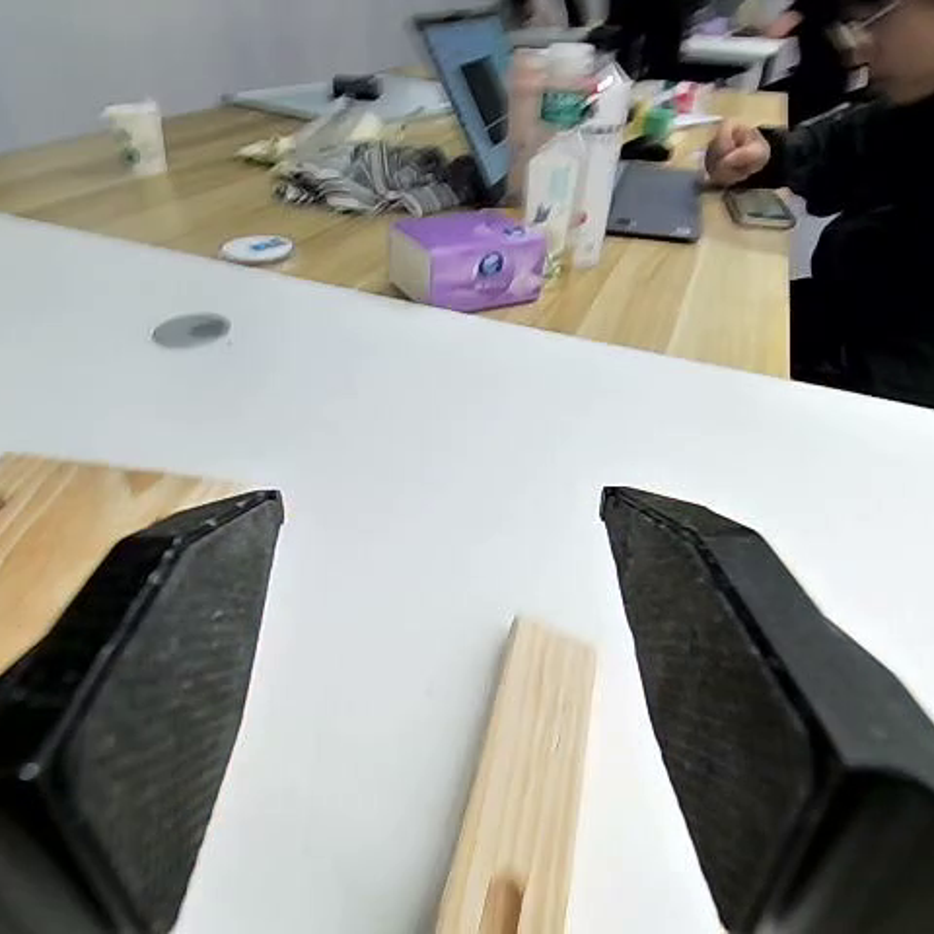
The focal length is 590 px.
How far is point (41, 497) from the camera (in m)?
0.293
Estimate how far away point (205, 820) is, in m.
0.073
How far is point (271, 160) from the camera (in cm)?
96.8
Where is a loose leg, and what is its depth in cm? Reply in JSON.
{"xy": [524, 781], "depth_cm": 20.5}
